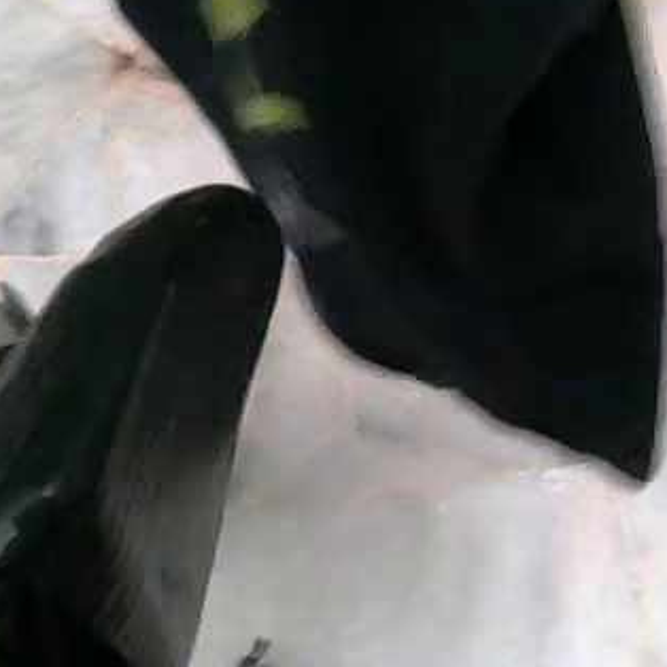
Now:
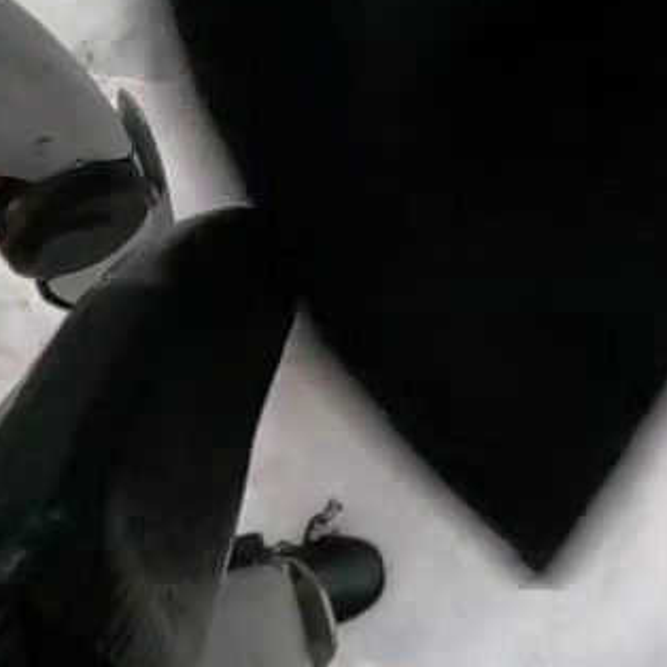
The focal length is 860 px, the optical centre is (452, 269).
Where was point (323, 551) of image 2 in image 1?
out of view
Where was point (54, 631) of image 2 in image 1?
on the gripper
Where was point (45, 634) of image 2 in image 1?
on the gripper
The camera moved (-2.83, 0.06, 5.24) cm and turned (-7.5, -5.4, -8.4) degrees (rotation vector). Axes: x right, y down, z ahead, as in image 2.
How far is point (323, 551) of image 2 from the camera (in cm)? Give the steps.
Same point in image 1: out of view, so can't triangulate
Depth ~ 63.3 cm
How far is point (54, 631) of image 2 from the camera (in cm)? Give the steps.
Same point in image 1: it moves with the camera, so can't triangulate
Depth ~ 6.7 cm
